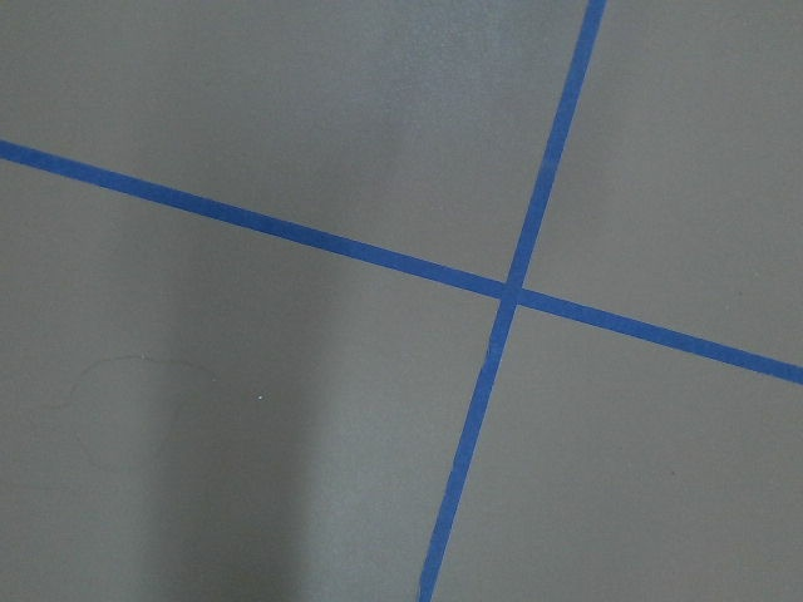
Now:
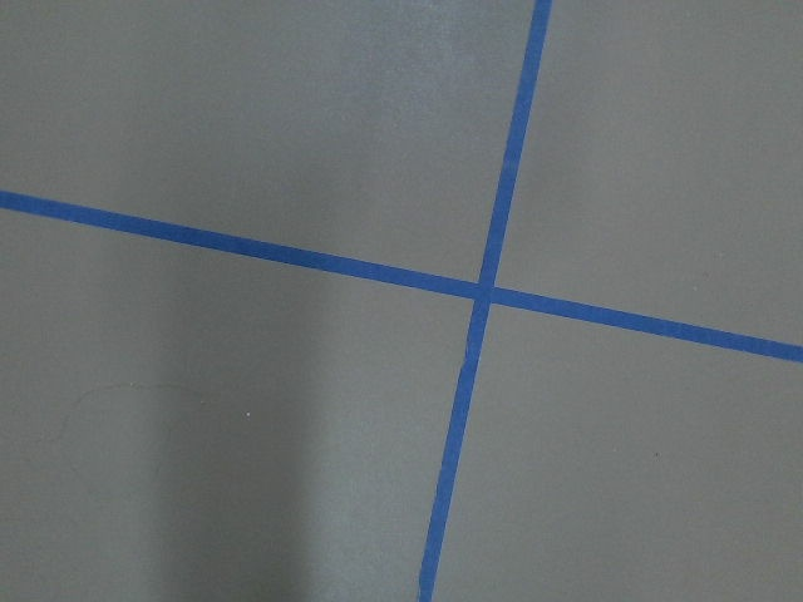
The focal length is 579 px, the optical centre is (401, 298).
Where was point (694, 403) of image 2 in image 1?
[715, 423]
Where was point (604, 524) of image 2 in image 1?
[612, 539]
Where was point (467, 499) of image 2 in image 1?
[475, 502]
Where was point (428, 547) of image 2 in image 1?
[431, 547]
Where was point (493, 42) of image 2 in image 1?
[543, 35]
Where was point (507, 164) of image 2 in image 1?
[546, 163]
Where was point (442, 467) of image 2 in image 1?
[452, 467]
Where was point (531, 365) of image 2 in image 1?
[552, 371]
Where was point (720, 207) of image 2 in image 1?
[761, 225]
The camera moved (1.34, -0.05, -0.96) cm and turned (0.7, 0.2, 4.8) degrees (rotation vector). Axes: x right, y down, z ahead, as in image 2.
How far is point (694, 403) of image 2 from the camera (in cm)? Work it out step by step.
In image 1: (715, 423)
Lens distortion: small
Without the rotation = (715, 423) rotated by (-0.7, -0.2, -4.8) degrees = (723, 403)
Shift in x = 723 - 694 = 29 px
Pixels from centre = 723 - 401 = 322 px
Depth = (focal length * move right - pixels from centre * move ahead) / shift = (579 * 1.34 - 322 * (-0.96)) / 29 = (775.86 - (-309.12)) / 29 = 1084.98 / 29 = 37.4 cm
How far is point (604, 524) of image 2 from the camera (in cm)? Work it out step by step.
In image 1: (612, 539)
Lens distortion: small
Without the rotation = (612, 539) rotated by (-0.7, -0.2, -4.8) degrees = (631, 528)
Shift in x = 631 - 604 = 27 px
Pixels from centre = 631 - 401 = 230 px
Depth = (focal length * move right - pixels from centre * move ahead) / shift = (579 * 1.34 - 230 * (-0.96)) / 27 = (775.86 - (-220.8)) / 27 = 996.66 / 27 = 36.9 cm
